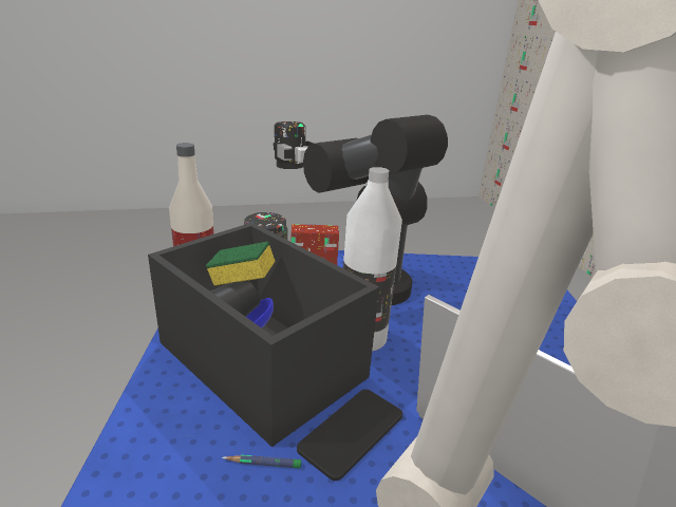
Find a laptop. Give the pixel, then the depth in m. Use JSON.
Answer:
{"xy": [563, 434], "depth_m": 0.512}

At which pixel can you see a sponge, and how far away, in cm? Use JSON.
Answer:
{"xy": [241, 263], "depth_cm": 74.8}

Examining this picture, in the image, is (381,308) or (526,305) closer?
(526,305)

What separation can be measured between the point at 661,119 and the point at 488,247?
0.126 metres

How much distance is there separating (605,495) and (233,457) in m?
0.429

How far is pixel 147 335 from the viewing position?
2330mm

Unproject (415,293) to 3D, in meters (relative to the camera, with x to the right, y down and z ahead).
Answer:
(0.164, 0.084, 1.007)

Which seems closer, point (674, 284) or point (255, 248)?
point (674, 284)

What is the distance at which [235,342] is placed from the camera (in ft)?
2.031

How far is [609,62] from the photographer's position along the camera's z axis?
237 mm

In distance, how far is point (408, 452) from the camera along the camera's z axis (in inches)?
18.35

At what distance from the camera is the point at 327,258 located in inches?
34.53

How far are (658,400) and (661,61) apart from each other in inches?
6.48

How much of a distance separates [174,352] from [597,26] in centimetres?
72.7

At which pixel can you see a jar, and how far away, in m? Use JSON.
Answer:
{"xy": [290, 137], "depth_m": 1.117}

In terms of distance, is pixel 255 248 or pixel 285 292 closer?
pixel 255 248

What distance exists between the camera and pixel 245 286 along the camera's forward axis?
756 mm

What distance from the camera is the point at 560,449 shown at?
0.523 meters

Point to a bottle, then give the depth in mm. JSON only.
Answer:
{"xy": [375, 244], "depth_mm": 729}

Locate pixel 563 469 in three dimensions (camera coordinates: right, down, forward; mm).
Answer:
(252, 242, 532)

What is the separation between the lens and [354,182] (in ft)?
3.010
